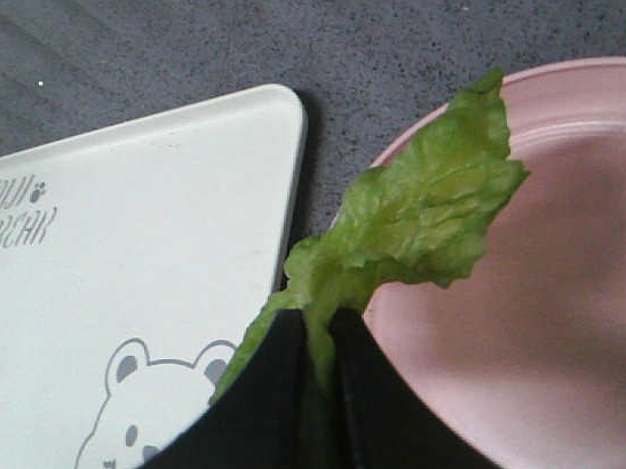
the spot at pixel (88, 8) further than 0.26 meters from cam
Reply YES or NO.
YES
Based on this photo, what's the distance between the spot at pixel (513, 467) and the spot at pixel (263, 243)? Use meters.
0.162
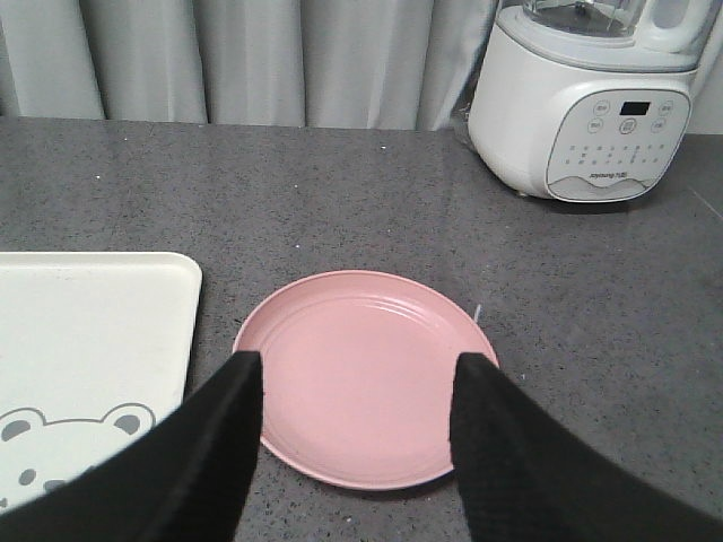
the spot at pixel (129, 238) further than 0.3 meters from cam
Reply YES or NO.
YES
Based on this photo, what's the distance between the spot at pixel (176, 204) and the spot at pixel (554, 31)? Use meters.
0.432
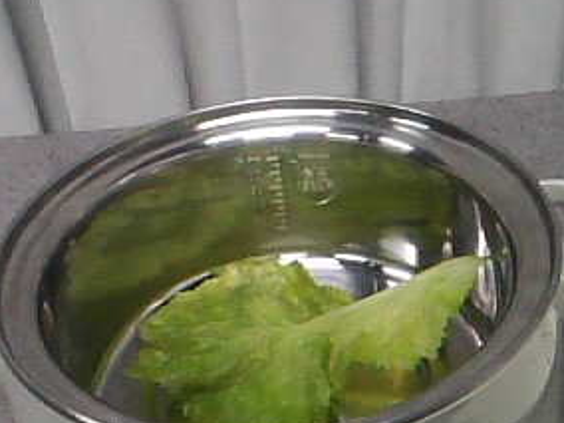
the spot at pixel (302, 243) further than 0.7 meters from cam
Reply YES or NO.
NO
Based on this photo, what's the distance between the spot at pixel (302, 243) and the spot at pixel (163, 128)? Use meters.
0.095
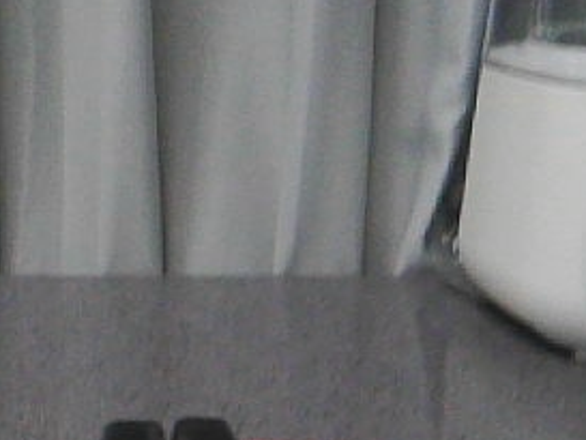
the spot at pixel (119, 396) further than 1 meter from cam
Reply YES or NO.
NO
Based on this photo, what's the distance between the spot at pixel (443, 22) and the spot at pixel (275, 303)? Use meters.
0.240
